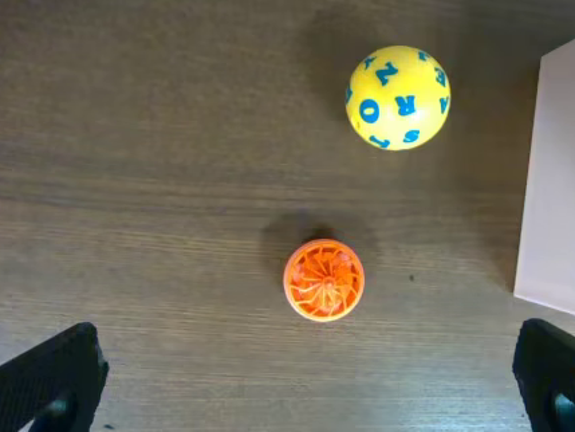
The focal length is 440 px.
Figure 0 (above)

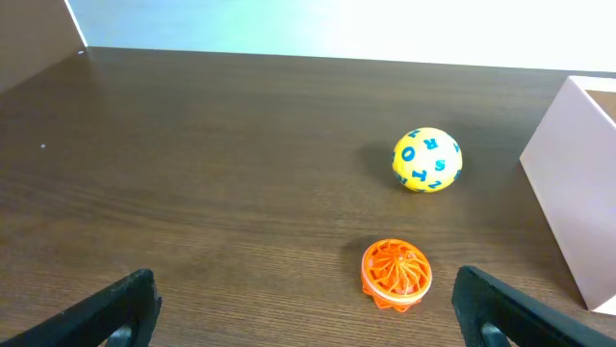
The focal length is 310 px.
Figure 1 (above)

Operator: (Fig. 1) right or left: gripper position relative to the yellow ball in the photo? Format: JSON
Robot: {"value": "left"}
